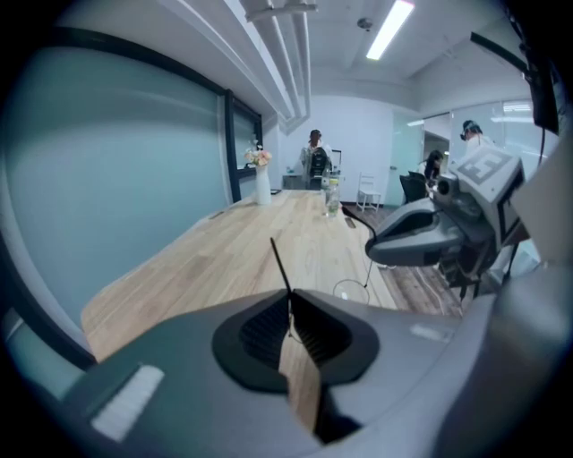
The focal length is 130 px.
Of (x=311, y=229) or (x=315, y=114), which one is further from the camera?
(x=315, y=114)

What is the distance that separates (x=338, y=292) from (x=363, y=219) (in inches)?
106.67

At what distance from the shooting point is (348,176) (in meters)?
3.030

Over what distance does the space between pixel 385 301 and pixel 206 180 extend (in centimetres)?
135.8

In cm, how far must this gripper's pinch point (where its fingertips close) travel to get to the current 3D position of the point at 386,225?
13.4

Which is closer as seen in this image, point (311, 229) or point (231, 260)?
point (231, 260)

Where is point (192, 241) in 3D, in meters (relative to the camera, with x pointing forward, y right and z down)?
(0.446, -0.367, 0.064)

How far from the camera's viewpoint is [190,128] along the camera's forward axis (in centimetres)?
75.9

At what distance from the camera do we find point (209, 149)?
3.361 feet

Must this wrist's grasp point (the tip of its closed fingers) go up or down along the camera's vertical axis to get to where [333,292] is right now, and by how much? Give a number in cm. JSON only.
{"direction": "down", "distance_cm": 9.0}

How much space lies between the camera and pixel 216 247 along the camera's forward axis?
1.375 ft

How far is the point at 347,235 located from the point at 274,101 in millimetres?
2316

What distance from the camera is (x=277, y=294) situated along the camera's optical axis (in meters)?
0.096

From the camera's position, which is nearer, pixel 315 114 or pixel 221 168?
pixel 221 168

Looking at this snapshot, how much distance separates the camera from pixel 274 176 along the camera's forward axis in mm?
2260

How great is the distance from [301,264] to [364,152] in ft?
11.400

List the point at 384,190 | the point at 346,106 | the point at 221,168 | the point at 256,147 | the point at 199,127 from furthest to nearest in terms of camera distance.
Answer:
the point at 384,190 → the point at 346,106 → the point at 256,147 → the point at 221,168 → the point at 199,127

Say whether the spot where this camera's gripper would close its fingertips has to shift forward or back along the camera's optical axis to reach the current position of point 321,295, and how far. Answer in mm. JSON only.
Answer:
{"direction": "back", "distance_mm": 18}

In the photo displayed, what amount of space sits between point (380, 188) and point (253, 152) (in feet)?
11.365

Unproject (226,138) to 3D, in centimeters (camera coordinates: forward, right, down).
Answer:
(115.5, -62.6, -88.0)

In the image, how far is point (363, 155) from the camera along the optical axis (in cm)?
276.1

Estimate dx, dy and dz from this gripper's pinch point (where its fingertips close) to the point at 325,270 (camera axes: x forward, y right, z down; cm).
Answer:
(21.4, 8.3, 6.1)

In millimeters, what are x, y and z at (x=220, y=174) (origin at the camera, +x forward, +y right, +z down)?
(1235, -690, -510)

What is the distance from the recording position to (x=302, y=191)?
1191 millimetres

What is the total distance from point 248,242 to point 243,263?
10.5 centimetres

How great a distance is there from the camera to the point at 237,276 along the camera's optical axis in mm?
305

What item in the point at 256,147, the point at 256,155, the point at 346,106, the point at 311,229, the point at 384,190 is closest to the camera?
the point at 311,229
